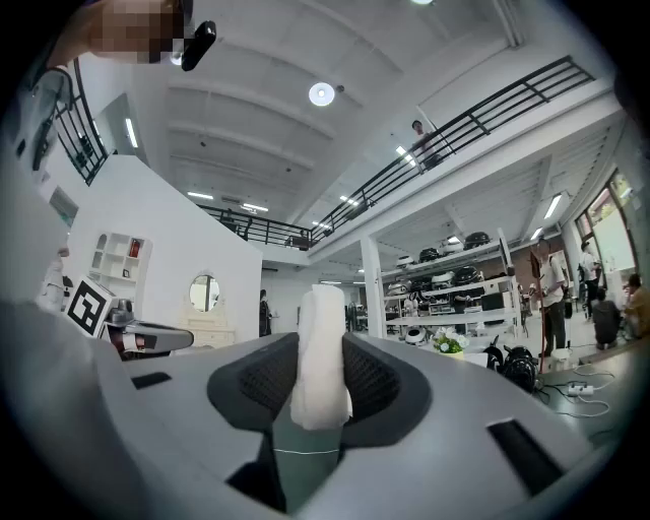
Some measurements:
**Question:** depth from camera for the spot at pixel (400, 240)
**Answer:** Roughly 12.3 ft from the viewpoint.

**Question:** Who's farther from the camera here, the spot at pixel (214, 297) or the spot at pixel (335, 141)?
**Answer:** The spot at pixel (335, 141) is more distant.

**Question:** Guess how far the spot at pixel (437, 147) is from the lens.
**Answer:** Roughly 6.5 ft.

**Question:** Measure the spot at pixel (400, 240) to the spot at pixel (335, 141), straight line.
**Answer:** Somewhere around 13.0 ft.

**Question:** I need to know which of the spot at pixel (453, 259) and the spot at pixel (276, 284) is farther from the camera.
**Answer:** The farther one is the spot at pixel (276, 284).

**Question:** The spot at pixel (264, 155) — depth?
**Answer:** I'd say 16.5 ft.

